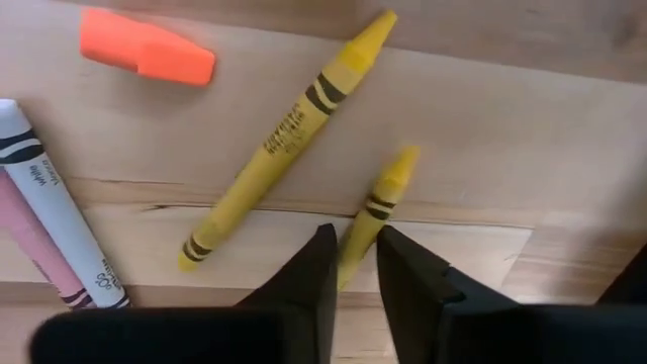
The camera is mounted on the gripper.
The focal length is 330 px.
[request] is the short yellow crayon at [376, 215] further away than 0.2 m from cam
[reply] No
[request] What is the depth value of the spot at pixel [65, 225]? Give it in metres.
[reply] 0.090 m
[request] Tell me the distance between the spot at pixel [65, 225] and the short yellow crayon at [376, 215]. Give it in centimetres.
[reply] 9.0 cm
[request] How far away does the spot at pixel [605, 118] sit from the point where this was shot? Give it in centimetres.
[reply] 9.6 cm
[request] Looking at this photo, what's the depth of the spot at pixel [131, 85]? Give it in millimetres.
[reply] 79 mm
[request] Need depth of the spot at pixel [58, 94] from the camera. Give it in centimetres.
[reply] 7.8 cm
